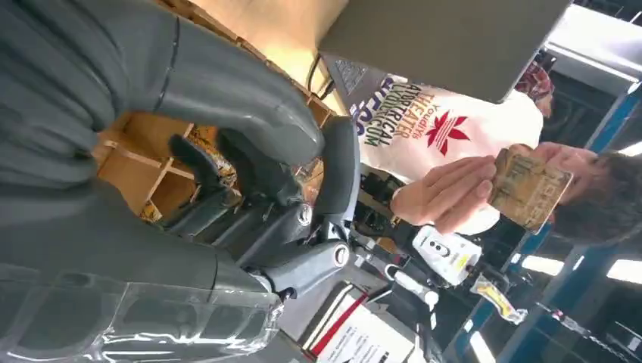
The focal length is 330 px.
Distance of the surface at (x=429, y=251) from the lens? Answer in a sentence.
The camera is 206.0 centimetres from the surface at (x=429, y=251).
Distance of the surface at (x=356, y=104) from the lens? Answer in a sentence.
The camera is 64.6 centimetres from the surface at (x=356, y=104).
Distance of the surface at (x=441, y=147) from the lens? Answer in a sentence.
The camera is 96.8 centimetres from the surface at (x=441, y=147).
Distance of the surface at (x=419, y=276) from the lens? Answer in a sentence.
The camera is 218.0 centimetres from the surface at (x=419, y=276).
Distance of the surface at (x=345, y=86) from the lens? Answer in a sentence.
The camera is 56.1 centimetres from the surface at (x=345, y=86).
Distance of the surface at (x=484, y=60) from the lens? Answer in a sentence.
The camera is 31.1 centimetres from the surface at (x=484, y=60).
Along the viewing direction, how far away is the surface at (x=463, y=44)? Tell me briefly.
Depth: 32.8 centimetres.
